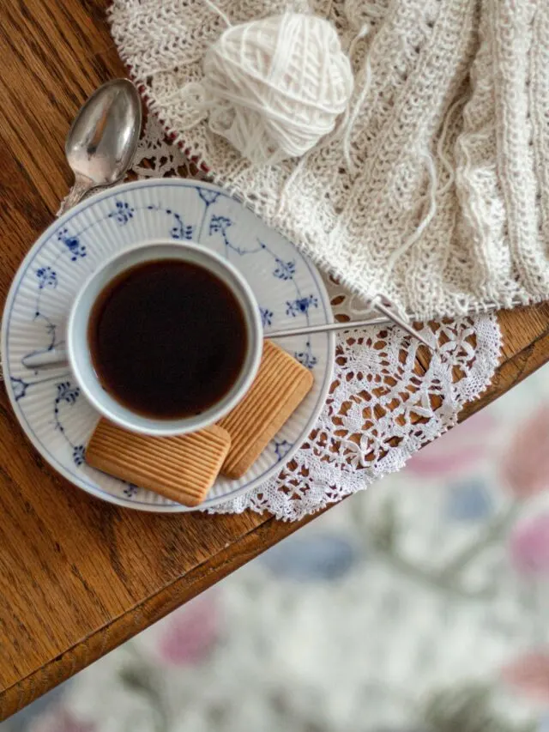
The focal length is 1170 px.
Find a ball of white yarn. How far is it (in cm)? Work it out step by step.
Location: (277, 85)
Endpoints: (224, 136), (334, 28)
Apparent size = √((334 − 224)² + (136 − 28)²) = 154 px
Actual size ≈ 6.8 cm
Distance = focal length × actual size / apparent size = 1170 × 6.8 / 154 = 51.7 cm
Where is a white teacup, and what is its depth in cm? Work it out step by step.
Location: (83, 346)
Endpoints: (83, 392), (243, 277)
Apparent size = √((243 − 83)² + (392 − 277)²) = 197 px
Actual size ≈ 8.7 cm
Distance = focal length × actual size / apparent size = 1170 × 8.7 / 197 = 51.7 cm
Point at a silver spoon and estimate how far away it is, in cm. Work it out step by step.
Location: (102, 139)
Endpoints: (59, 214), (126, 79)
Apparent size = √((126 − 59)² + (214 − 79)²) = 151 px
Actual size ≈ 7.0 cm
Distance = focal length × actual size / apparent size = 1170 × 7.0 / 151 = 54.2 cm
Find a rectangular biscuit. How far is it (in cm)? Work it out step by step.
Location: (161, 460)
Endpoints: (86, 450), (220, 467)
Apparent size = √((220 − 86)² + (467 − 450)²) = 135 px
Actual size ≈ 6.1 cm
Distance = focal length × actual size / apparent size = 1170 × 6.1 / 135 = 52.9 cm
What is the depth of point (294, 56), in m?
0.510
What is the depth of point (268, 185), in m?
0.543
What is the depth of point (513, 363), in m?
0.562
